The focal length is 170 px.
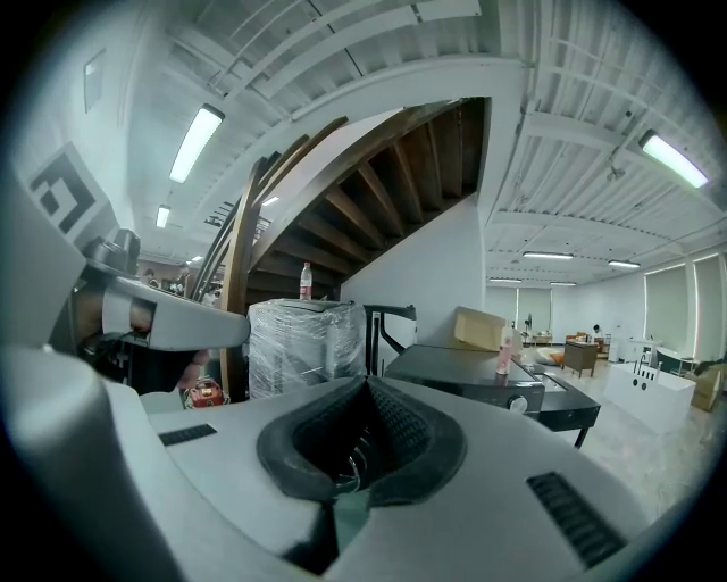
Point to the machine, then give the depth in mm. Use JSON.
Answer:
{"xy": [454, 370], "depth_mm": 628}

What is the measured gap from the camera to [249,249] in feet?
4.13

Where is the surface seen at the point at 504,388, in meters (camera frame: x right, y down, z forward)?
(0.457, 0.313, 0.433)

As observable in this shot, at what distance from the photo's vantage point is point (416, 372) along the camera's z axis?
0.61m

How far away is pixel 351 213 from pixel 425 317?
4.520ft

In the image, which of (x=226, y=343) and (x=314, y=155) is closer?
(x=226, y=343)

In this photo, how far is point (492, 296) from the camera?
457.3 cm

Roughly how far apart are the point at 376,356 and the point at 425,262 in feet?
3.96

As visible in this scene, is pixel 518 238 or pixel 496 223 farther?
pixel 518 238

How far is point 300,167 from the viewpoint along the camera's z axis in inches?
46.23

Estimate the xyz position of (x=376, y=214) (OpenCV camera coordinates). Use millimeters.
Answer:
(97, -748, 1537)

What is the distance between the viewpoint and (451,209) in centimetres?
185.4

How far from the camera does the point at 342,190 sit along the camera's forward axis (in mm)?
1190

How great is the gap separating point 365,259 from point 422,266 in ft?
2.28

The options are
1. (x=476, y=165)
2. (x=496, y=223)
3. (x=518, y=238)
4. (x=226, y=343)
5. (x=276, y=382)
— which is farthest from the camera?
(x=518, y=238)

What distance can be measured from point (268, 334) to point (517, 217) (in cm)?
340.7

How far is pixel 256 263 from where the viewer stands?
1.23 m

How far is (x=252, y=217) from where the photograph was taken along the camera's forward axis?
1.25 m
